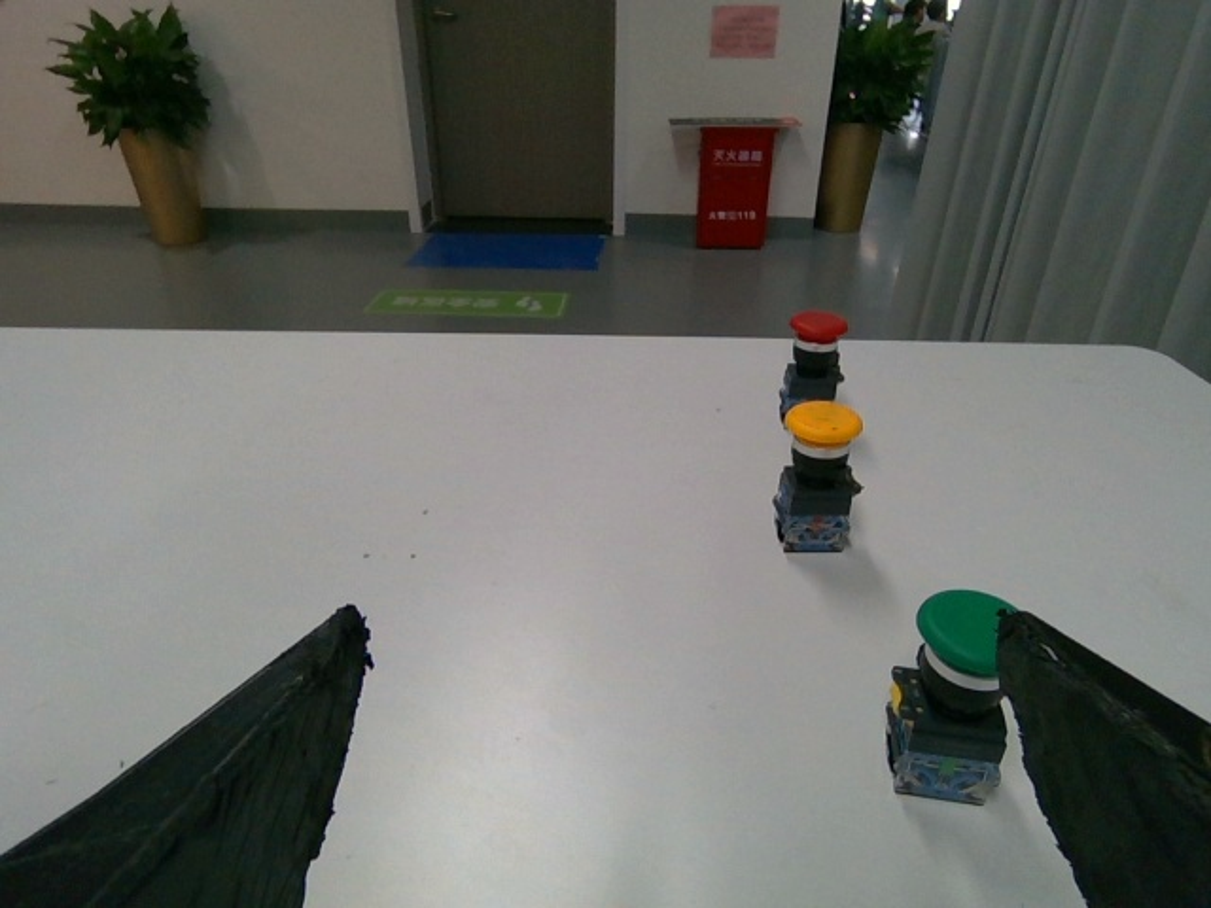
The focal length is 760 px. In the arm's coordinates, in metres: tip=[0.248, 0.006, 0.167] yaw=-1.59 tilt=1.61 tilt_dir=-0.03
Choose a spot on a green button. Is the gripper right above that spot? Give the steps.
Green button: pixel (958, 691)
Going straight down, the gripper lands: below the picture
Gap right in the picture ~ 0.100 m
Gap up in the picture ~ 0.098 m
Picture right, in the arm's axes = (cos(yaw), sin(yaw)) = (cos(-1.59), sin(-1.59)) = (-0.019, -1.000)
Picture up, in the arm's axes = (-sin(yaw), cos(yaw)) = (1.000, -0.019)
Move = gap right * picture right + gap up * picture up = 0.100 * (-0.019, -1.000) + 0.098 * (1.000, -0.019) = (0.096, -0.102) m
Goal = tip + move = (0.248, 0.006) + (0.096, -0.102) = (0.344, -0.096) m
Distance to move = sqrt(0.096**2 + (-0.102)**2) = 0.140 m
Lined up (within 0.02 m)? 0.140 >= 0.02, so no
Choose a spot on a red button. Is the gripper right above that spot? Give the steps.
Red button: pixel (814, 358)
Going straight down, the gripper lands: below the picture
Gap right in the picture ~ 0.125 m
Gap up in the picture ~ 0.388 m
Picture right, in the arm's axes = (cos(yaw), sin(yaw)) = (cos(-1.59), sin(-1.59)) = (-0.019, -1.000)
Picture up, in the arm's axes = (-sin(yaw), cos(yaw)) = (1.000, -0.019)
Move = gap right * picture right + gap up * picture up = 0.125 * (-0.019, -1.000) + 0.388 * (1.000, -0.019) = (0.386, -0.132) m
Goal = tip + move = (0.248, 0.006) + (0.386, -0.132) = (0.634, -0.126) m
Distance to move = sqrt(0.386**2 + (-0.132)**2) = 0.408 m
Lined up (within 0.02 m)? 0.408 >= 0.02, so no
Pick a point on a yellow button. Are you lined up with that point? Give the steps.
Yellow button: pixel (818, 471)
Going straight down, the gripper lands: below the picture
Gap right in the picture ~ 0.093 m
Gap up in the picture ~ 0.248 m
Picture right, in the arm's axes = (cos(yaw), sin(yaw)) = (cos(-1.59), sin(-1.59)) = (-0.019, -1.000)
Picture up, in the arm's axes = (-sin(yaw), cos(yaw)) = (1.000, -0.019)
Move = gap right * picture right + gap up * picture up = 0.093 * (-0.019, -1.000) + 0.248 * (1.000, -0.019) = (0.246, -0.098) m
Goal = tip + move = (0.248, 0.006) + (0.246, -0.098) = (0.494, -0.092) m
Distance to move = sqrt(0.246**2 + (-0.098)**2) = 0.265 m
Lined up (within 0.02 m)? 0.265 >= 0.02, so no
